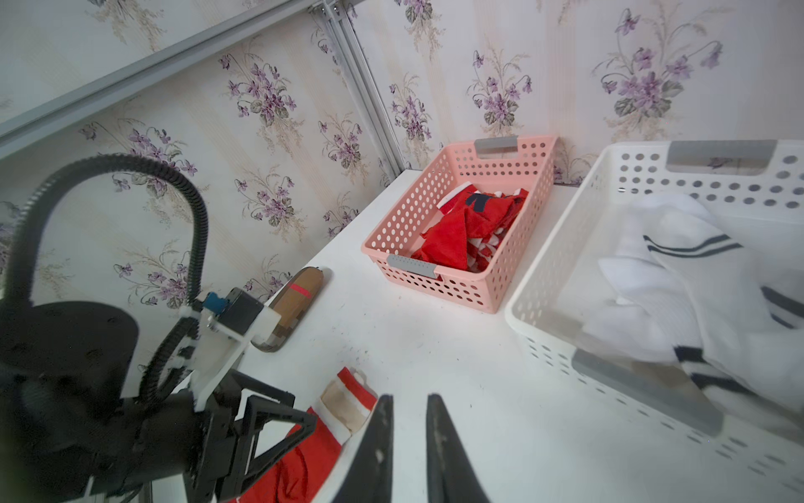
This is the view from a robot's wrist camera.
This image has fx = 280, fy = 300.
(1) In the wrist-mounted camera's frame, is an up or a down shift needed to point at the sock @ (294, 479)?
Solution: down
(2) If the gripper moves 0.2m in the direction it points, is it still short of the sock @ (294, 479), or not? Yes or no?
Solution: no
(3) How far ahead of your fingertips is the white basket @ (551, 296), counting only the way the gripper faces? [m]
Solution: 0.217m
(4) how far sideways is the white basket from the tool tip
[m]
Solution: right by 0.173m
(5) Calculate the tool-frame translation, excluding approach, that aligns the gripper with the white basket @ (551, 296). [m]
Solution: right by 0.173m, down by 0.108m
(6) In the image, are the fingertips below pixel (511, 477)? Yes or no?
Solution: no
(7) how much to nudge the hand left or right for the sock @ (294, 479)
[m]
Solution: left by 0.123m
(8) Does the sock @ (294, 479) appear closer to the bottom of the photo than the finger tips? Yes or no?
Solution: yes
